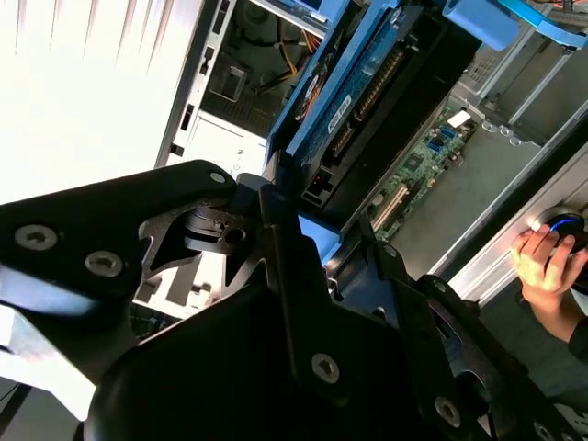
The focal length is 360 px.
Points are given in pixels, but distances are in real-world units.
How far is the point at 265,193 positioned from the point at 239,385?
0.06 metres

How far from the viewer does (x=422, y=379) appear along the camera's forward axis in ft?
0.25

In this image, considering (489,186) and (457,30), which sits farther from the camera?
(489,186)

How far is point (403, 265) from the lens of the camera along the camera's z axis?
0.407 feet

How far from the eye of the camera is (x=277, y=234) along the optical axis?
0.09 meters

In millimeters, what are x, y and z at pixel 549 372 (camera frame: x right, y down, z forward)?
(1522, 911, 2122)

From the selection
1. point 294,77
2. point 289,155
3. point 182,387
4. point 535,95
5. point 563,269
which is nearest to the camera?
point 182,387

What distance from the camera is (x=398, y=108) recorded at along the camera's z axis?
0.377 feet

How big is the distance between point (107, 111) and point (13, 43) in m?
0.13

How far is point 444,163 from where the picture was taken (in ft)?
1.68

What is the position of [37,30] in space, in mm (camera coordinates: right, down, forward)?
(-322, -237, 454)

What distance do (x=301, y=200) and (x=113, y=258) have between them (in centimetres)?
7.5

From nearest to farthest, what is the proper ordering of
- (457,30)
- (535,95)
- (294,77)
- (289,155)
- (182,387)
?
(182,387)
(457,30)
(289,155)
(535,95)
(294,77)

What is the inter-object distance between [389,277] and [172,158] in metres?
0.30

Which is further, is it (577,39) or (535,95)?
(535,95)

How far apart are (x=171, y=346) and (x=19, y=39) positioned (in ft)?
1.88

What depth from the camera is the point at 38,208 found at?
70mm

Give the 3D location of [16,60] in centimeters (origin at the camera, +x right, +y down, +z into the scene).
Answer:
(-36.3, -20.9, 47.4)

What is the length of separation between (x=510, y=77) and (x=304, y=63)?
10.51 inches

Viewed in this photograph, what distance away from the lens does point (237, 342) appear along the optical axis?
0.230ft

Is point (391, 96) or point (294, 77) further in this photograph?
point (294, 77)

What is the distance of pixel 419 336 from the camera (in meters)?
0.09

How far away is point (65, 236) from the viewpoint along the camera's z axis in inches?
2.69
